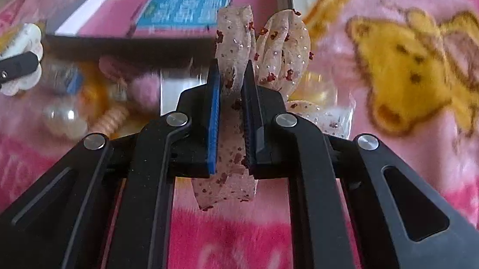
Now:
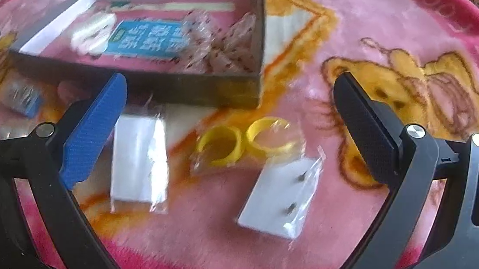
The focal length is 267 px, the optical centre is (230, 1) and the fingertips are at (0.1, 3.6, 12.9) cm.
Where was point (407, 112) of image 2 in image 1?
[427, 65]
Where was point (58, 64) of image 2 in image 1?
[96, 42]
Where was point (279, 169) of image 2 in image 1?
[315, 116]
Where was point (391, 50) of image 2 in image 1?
[408, 10]
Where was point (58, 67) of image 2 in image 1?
[96, 44]
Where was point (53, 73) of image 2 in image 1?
[91, 51]
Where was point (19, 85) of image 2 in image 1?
[58, 67]
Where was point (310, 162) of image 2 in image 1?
[342, 110]
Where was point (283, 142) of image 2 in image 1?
[317, 93]
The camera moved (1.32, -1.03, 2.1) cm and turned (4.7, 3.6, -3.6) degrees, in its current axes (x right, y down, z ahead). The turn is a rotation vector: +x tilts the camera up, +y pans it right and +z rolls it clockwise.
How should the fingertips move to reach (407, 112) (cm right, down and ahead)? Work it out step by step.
Match in image 1: (427, 65)
Lens distortion: too large to triangulate
Depth ≈ 18.1 cm
Right of the camera ≈ 15.6 cm
Down from the camera ≈ 9.7 cm
From the fingertips = (right, down, depth) - fingertips = (15.6, 9.7, 18.1) - (0.1, 3.6, 12.9) = (15.5, 6.1, 5.2) cm
Between the fingers? no
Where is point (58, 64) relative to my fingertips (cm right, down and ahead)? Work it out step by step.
Match in image 1: (96, 42)
Lens distortion: too large to triangulate
Depth ≈ 22.2 cm
Right of the camera ≈ -17.3 cm
Down from the camera ≈ 6.3 cm
From the fingertips = (right, down, depth) - fingertips = (-17.3, 6.3, 22.2) - (0.1, 3.6, 12.9) = (-17.4, 2.7, 9.3) cm
Between the fingers? no
